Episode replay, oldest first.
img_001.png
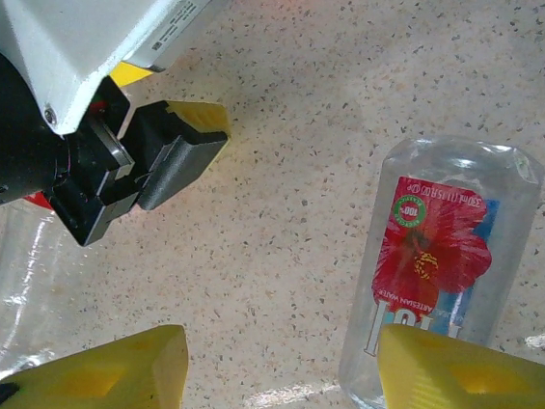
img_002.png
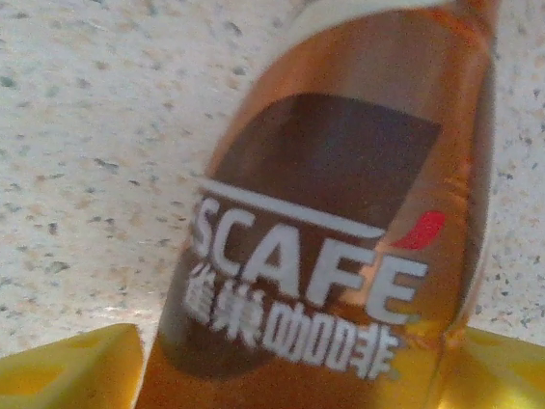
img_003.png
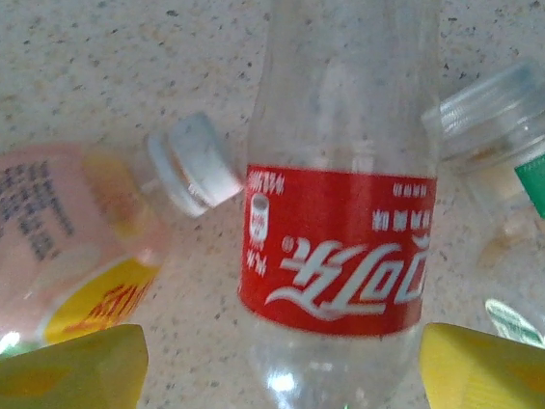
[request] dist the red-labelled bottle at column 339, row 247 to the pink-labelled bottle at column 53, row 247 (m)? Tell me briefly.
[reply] About 0.08 m, straight-line.
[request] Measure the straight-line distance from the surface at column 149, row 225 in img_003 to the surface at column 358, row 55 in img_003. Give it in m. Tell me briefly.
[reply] 0.09 m
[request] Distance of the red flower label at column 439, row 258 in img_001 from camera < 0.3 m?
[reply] yes
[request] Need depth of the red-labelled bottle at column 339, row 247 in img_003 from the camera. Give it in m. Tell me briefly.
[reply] Close to 0.10 m.
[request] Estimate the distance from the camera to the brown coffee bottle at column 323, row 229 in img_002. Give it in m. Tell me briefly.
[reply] Approximately 0.06 m.
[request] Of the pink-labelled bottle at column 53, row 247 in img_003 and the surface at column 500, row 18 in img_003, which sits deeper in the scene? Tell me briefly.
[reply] The surface at column 500, row 18 in img_003.
